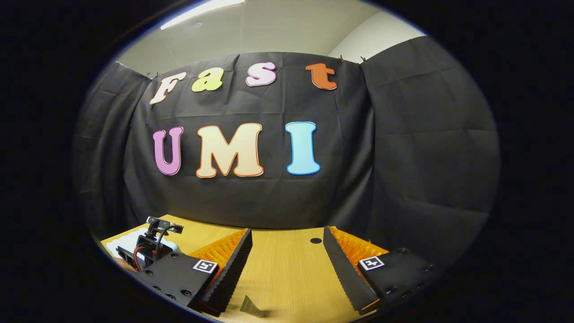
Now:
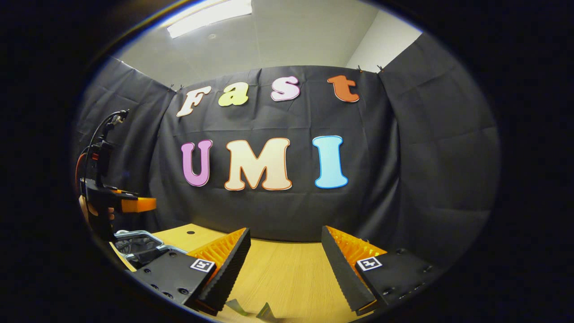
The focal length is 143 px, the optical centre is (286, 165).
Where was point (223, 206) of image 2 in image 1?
[195, 194]
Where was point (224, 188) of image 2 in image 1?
[196, 175]
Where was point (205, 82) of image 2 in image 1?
[181, 68]
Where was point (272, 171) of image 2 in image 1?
[243, 157]
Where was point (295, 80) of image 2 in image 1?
[272, 65]
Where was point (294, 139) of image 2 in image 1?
[266, 125]
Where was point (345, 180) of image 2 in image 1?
[317, 167]
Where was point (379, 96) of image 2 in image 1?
[358, 85]
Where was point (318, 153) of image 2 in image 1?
[290, 138]
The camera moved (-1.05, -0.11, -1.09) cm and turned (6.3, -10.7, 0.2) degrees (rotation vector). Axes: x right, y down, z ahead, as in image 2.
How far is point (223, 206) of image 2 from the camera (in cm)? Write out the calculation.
Match in image 1: (195, 194)
Lens distortion: too large to triangulate
Depth ≈ 68.1 cm
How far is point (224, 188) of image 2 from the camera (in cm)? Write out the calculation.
Match in image 1: (196, 175)
Lens distortion: too large to triangulate
Depth ≈ 68.8 cm
